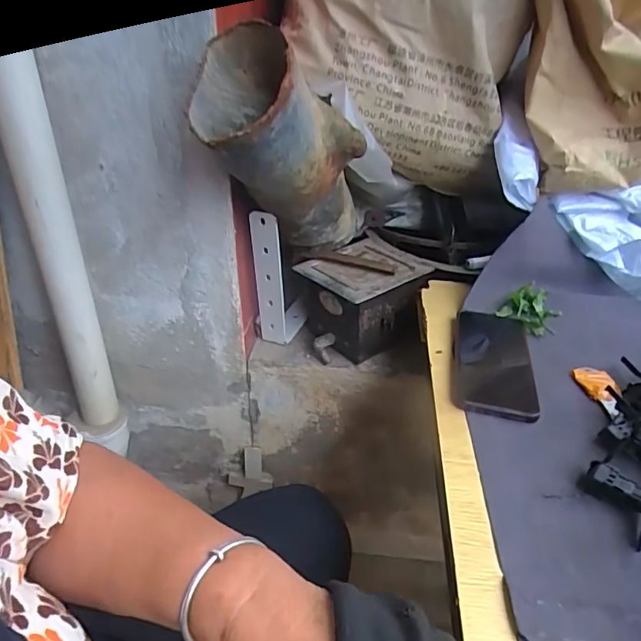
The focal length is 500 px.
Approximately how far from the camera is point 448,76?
60.9 centimetres

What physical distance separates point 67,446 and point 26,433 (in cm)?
4.3

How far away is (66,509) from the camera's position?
11.68 inches

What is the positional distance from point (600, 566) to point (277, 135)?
0.423 m

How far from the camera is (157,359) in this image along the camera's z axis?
690 millimetres

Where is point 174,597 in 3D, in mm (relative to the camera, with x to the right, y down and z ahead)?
(-77, 146, 264)

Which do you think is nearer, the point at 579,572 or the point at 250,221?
the point at 579,572

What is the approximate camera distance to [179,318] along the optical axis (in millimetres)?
650

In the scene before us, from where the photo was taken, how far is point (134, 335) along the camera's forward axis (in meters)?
0.672

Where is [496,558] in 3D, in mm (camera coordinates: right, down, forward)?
(123, 166, 350)

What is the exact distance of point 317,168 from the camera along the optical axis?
52.2cm

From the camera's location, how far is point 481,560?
350mm

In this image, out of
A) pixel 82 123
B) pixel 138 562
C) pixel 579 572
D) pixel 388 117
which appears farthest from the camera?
pixel 388 117

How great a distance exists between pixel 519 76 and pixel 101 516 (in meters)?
0.756

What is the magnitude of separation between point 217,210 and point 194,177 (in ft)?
0.140

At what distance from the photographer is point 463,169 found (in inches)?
26.73

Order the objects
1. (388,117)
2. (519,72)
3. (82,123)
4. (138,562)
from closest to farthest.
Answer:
(138,562)
(82,123)
(388,117)
(519,72)

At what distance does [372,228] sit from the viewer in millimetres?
776

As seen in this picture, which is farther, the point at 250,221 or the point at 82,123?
the point at 250,221

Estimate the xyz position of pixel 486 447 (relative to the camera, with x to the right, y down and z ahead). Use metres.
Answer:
(0.144, 0.111, 0.436)

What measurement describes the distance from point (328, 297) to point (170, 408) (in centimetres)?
29.2

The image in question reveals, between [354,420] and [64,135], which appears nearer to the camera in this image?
[64,135]

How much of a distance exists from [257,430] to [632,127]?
25.03 inches
